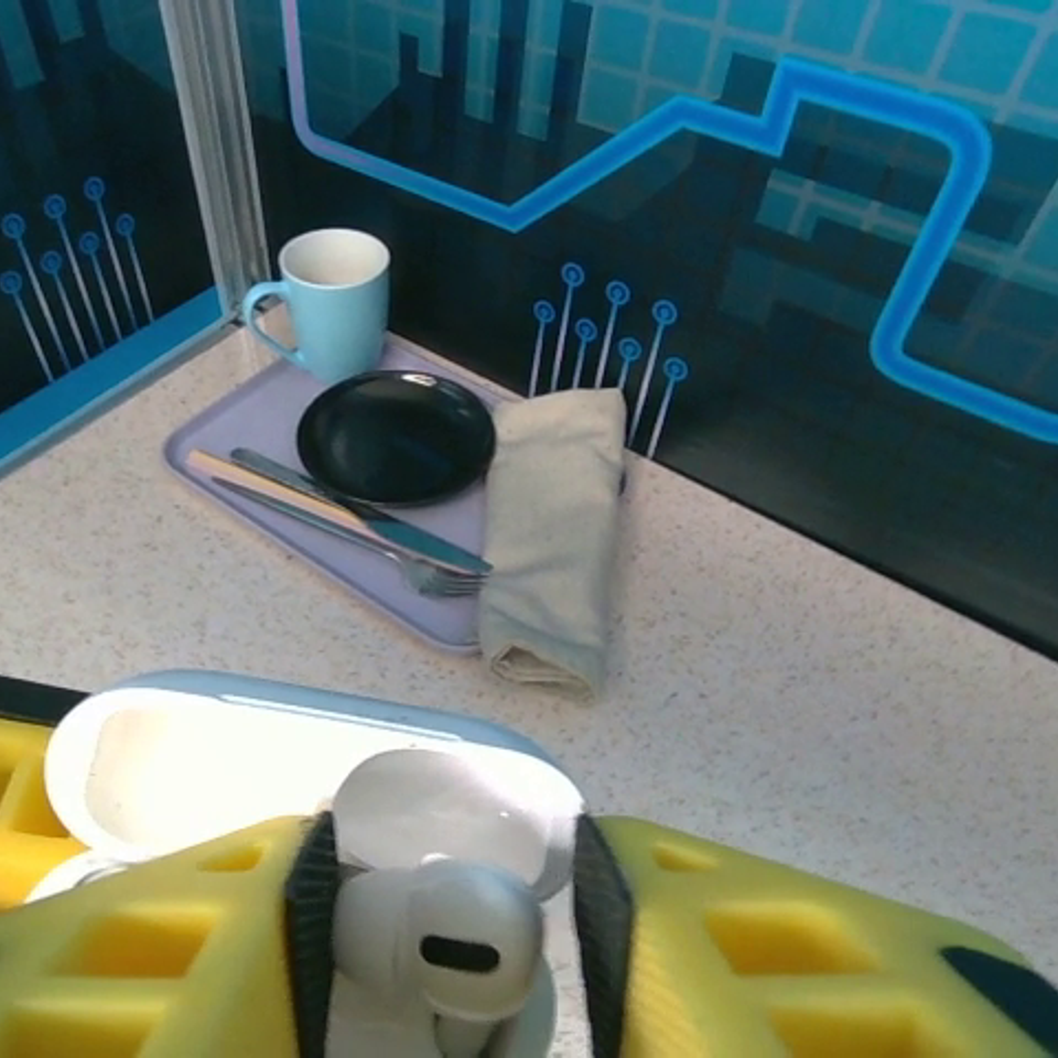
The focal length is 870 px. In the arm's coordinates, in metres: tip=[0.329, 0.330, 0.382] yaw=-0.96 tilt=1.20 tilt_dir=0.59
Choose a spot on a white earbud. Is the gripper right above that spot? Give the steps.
White earbud: pixel (444, 931)
Going straight down, the gripper lands at: (452, 859)
Offset right in the picture ≈ -0.002 m
Offset up in the picture ≈ -0.007 m
Picture right, in the arm's axes = (cos(yaw), sin(yaw)) = (cos(-0.96), sin(-0.96)) = (0.574, -0.819)
Picture up, in the arm's axes = (-sin(yaw), cos(yaw)) = (0.819, 0.574)
Move = offset right × picture right + offset up × picture up = -0.002 × (0.574, -0.819) + (-0.007) × (0.819, 0.574) = (-0.007, -0.002) m
Target = tip + move = (0.329, 0.330) + (-0.007, -0.002) = (0.322, 0.328) m
Length of the move = √((-0.007)² + (-0.002)²) = 0.007 m
Lined up (within 0.02 m)? 0.007 < 0.02, so yes
